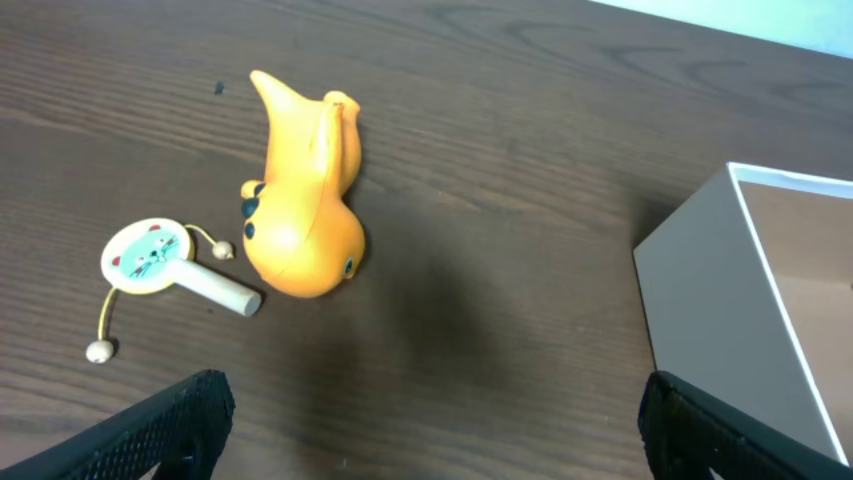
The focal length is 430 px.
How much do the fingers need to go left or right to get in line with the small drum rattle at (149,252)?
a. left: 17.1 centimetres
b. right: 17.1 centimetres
a
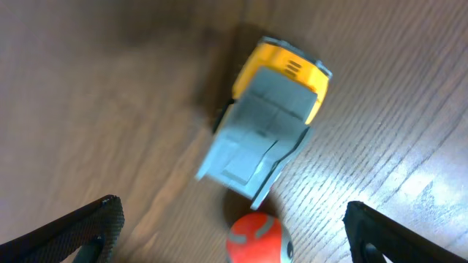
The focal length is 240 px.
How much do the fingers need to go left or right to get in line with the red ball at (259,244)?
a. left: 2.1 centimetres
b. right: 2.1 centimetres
b
